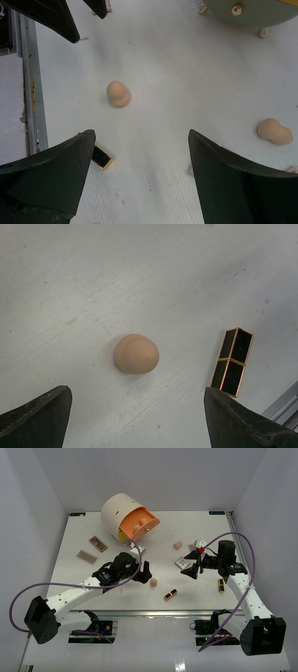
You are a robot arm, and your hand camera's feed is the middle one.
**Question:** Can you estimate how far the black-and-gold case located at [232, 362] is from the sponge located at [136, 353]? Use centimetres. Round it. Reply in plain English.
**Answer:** Close to 12 cm.

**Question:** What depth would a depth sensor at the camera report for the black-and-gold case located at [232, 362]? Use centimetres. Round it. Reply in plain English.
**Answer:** Its depth is about 30 cm.

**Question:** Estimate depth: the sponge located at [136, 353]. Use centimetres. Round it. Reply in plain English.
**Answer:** 24 cm, roughly.

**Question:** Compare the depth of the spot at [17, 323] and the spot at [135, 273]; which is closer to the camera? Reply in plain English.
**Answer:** I'd say the spot at [17, 323].

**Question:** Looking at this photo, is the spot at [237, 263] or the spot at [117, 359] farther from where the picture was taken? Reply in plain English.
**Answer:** The spot at [237, 263], by depth.

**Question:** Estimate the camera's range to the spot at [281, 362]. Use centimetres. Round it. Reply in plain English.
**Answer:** Somewhere near 35 cm.

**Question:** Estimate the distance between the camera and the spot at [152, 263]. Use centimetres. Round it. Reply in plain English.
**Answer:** Around 31 cm.

